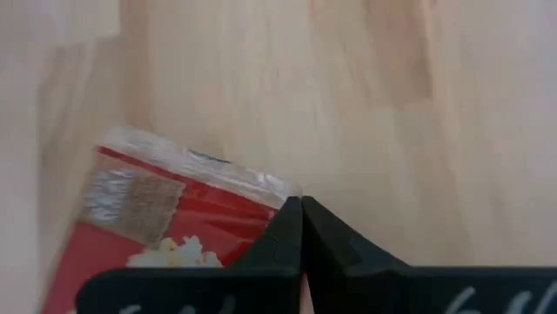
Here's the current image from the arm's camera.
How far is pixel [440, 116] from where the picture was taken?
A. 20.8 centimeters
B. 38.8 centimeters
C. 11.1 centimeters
C.
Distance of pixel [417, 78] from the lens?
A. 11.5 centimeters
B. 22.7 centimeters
A.
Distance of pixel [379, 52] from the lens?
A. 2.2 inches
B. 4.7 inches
B.
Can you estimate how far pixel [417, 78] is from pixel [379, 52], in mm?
19 millimeters.
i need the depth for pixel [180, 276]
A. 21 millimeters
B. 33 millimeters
B.
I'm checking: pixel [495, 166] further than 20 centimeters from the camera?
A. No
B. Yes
A.
